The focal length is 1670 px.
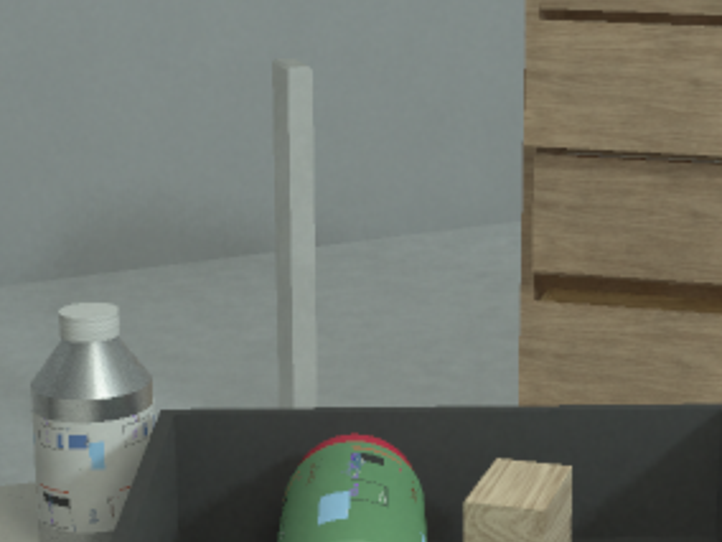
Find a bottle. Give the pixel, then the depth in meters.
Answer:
(87, 431), 0.859 meters

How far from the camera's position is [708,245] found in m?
1.97

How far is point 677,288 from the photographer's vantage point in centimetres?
222.6

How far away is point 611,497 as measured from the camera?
876mm

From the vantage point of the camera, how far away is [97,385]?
858mm

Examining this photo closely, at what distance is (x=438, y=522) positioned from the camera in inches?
34.66
